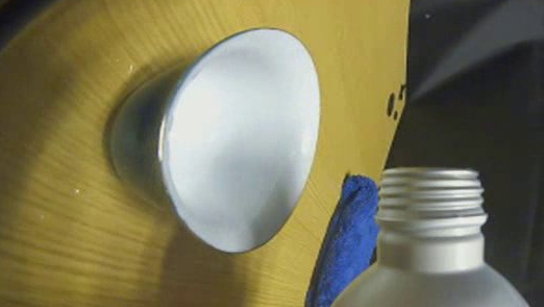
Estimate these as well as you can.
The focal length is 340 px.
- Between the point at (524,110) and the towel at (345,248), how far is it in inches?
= 18
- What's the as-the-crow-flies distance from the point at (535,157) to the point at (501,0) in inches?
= 13
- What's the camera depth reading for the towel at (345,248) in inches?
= 14
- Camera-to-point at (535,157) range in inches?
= 17
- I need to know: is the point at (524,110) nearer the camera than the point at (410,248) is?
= nope
